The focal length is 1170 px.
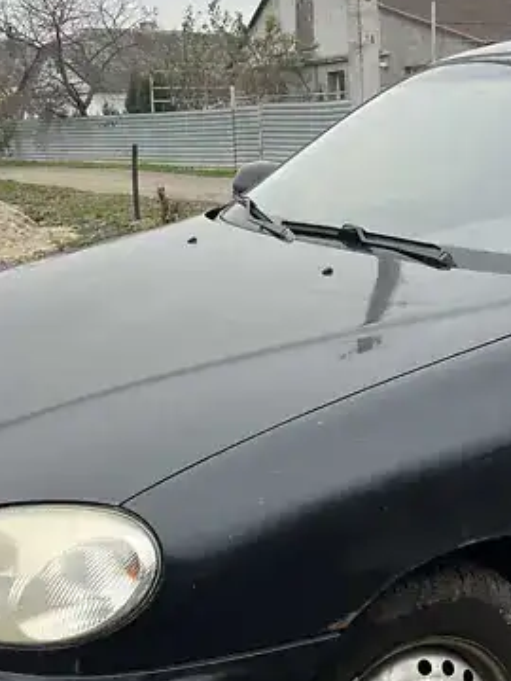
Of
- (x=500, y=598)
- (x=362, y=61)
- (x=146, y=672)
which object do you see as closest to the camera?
(x=146, y=672)

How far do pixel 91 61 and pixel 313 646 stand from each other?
146ft

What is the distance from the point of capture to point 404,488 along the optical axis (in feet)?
6.76

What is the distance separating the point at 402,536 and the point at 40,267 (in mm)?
1586

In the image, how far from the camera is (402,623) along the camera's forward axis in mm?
2106

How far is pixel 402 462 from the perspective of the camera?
2.07 metres

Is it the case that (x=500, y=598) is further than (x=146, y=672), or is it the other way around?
(x=500, y=598)

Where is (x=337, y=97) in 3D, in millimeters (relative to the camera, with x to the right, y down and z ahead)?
(1815, -5316, 25770)

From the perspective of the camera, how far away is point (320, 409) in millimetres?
2088

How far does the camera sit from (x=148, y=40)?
44.5 meters

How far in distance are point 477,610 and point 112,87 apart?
45.0 m

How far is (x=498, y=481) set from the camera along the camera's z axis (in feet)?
7.13

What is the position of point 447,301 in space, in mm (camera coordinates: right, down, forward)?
(414, -83, 2509)

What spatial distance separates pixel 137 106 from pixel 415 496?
38.8 meters

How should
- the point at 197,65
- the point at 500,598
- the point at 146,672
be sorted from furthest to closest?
1. the point at 197,65
2. the point at 500,598
3. the point at 146,672

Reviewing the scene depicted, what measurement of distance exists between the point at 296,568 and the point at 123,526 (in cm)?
30

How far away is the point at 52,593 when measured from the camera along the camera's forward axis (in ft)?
6.35

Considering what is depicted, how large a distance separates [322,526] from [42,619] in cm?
49

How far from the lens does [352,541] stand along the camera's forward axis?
6.59ft

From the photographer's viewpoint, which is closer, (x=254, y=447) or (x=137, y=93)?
(x=254, y=447)

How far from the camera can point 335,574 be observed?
2.00 meters

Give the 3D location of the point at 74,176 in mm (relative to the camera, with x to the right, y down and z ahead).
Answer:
(-4054, -3680, 26856)

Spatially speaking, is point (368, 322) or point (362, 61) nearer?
point (368, 322)
